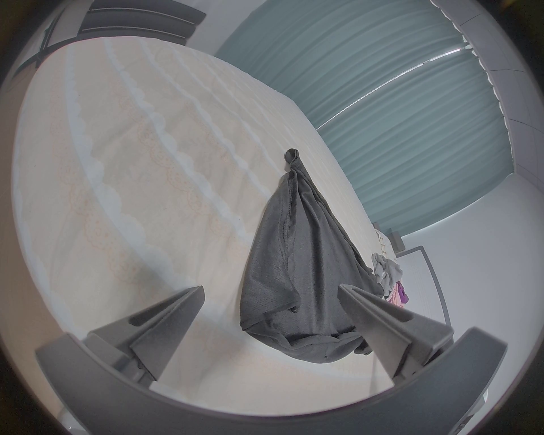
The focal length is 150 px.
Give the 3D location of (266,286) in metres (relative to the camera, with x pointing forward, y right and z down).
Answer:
(0.122, -0.004, 0.061)

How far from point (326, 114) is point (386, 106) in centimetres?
60.7

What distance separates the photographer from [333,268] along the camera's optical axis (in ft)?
0.808

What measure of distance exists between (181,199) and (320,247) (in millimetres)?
202

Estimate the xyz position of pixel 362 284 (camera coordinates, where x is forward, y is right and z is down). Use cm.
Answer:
(31.8, 23.3, 17.2)

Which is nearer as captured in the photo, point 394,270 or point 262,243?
point 262,243

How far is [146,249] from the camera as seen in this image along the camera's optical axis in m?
0.079

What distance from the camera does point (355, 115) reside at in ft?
3.729

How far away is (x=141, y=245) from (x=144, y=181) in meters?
0.051

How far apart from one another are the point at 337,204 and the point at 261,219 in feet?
1.258

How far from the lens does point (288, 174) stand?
10.32 inches

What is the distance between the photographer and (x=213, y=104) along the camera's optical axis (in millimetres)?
196

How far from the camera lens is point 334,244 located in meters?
0.296

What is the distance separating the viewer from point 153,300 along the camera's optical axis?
0.070m

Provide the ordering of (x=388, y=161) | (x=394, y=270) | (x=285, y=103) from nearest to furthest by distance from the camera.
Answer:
(x=394, y=270) < (x=285, y=103) < (x=388, y=161)

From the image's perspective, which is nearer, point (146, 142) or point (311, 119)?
point (146, 142)

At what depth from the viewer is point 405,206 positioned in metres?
1.362

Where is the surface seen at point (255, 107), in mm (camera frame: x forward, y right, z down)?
(321, -40, -283)

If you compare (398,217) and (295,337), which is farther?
(398,217)

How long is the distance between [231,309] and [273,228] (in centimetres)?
9.8

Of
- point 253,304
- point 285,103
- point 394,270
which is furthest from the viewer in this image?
point 285,103

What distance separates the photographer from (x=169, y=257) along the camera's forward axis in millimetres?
89

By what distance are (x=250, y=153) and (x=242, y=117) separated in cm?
9.7
